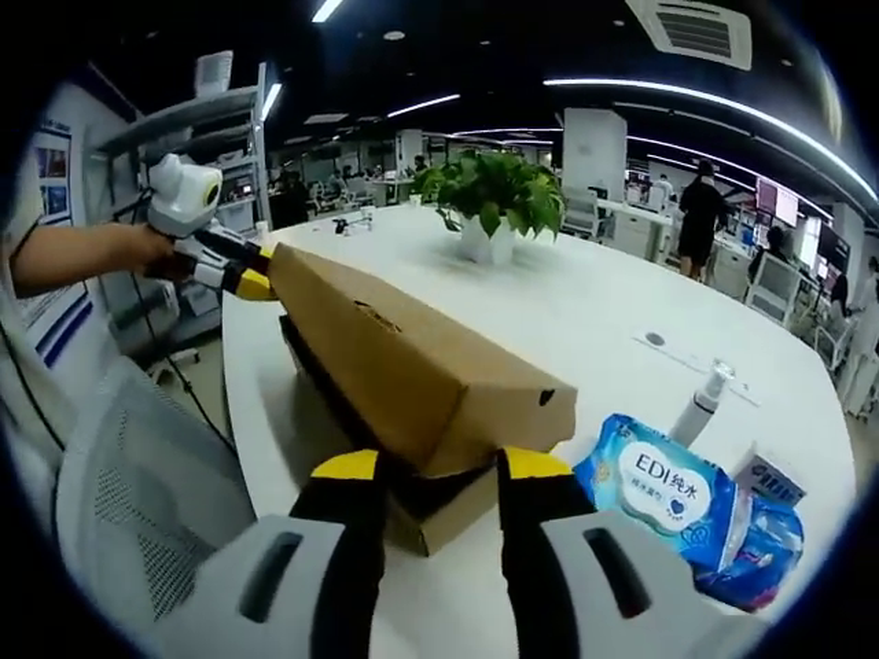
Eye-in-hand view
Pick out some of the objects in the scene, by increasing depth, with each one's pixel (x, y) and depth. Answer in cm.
- green potted plant: [486, 199]; 58.6 cm
- small white box: [238, 216]; 166.2 cm
- white office chair: [581, 218]; 285.3 cm
- white office chair: [357, 190]; 552.7 cm

